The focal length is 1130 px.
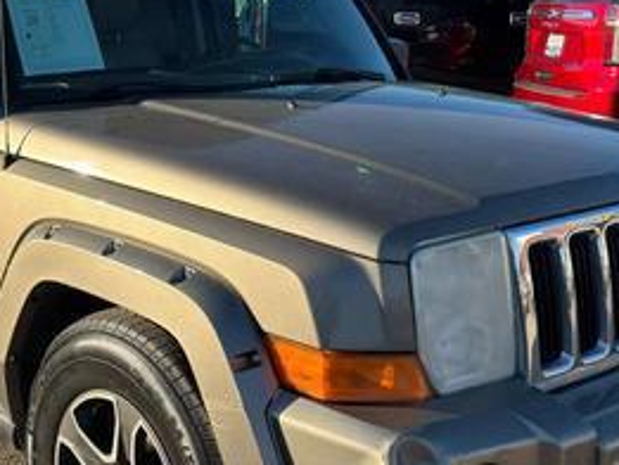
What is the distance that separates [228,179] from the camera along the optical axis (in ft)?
8.33

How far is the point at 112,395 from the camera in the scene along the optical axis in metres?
2.66

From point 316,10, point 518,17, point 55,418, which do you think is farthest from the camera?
point 518,17

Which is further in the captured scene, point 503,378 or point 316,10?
point 316,10

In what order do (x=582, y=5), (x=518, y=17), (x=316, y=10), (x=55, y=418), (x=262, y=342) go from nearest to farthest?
(x=262, y=342) → (x=55, y=418) → (x=316, y=10) → (x=582, y=5) → (x=518, y=17)

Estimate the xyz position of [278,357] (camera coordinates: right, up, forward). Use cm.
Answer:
(-7, -26, 235)

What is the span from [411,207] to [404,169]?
0.24m

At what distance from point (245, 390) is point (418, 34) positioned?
8966 millimetres

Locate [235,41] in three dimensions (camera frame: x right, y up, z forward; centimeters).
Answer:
(-25, 64, 374)

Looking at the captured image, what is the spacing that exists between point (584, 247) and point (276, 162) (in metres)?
0.73

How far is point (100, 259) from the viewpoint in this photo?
260 centimetres

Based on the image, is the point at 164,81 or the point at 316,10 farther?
the point at 316,10

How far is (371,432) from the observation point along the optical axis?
222 centimetres

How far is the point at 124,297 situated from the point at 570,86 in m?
6.03

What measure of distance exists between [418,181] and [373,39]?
1786 millimetres

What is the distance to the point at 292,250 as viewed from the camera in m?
2.34

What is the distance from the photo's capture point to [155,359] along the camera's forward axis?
249 centimetres

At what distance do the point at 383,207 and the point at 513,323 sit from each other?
38 centimetres

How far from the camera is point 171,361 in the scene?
2.48 meters

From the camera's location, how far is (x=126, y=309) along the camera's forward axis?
8.51ft

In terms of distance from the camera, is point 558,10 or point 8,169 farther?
point 558,10

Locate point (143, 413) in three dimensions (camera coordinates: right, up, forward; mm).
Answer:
(-378, -411, 2570)

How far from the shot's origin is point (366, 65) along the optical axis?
401 cm
